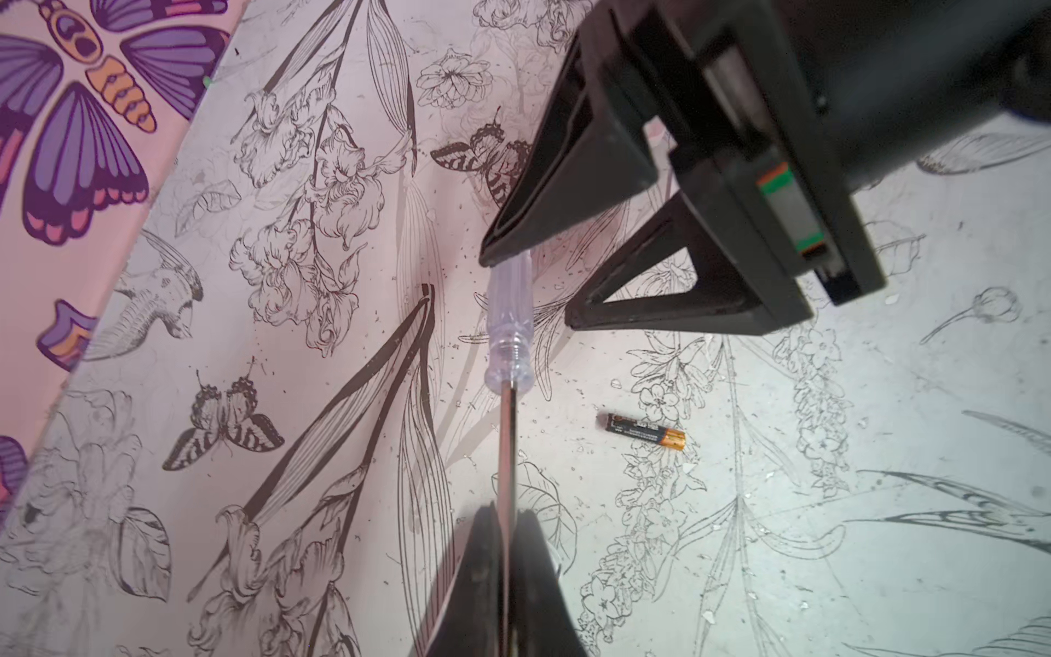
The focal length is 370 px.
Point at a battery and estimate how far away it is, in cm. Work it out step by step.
Pixel: (622, 425)
Endpoints: (606, 420), (685, 441)
Size in pixels = √((685 − 606)² + (441 − 420)²) = 82 px
Actual size ≈ 4.5 cm
Depth = focal length × actual size ÷ size in pixels = 370 × 4.5 ÷ 82 = 20.3 cm
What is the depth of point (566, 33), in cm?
29.7
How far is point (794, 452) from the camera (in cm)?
20.5
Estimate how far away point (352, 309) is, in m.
0.27
